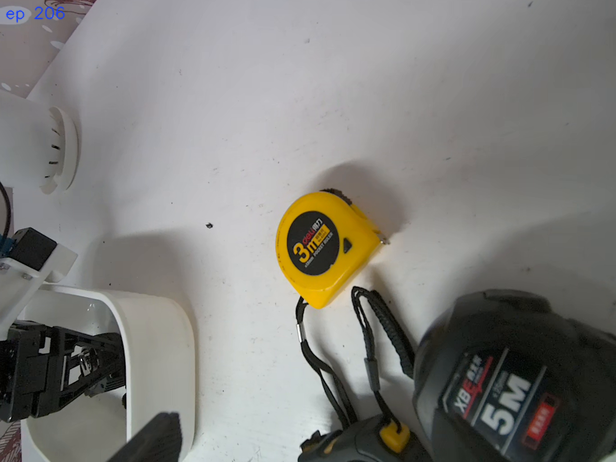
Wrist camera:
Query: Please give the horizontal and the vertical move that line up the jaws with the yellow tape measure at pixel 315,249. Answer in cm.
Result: Right 0.5 centimetres and up 1.2 centimetres.
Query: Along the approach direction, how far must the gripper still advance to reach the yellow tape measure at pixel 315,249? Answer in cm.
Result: 9.6 centimetres.
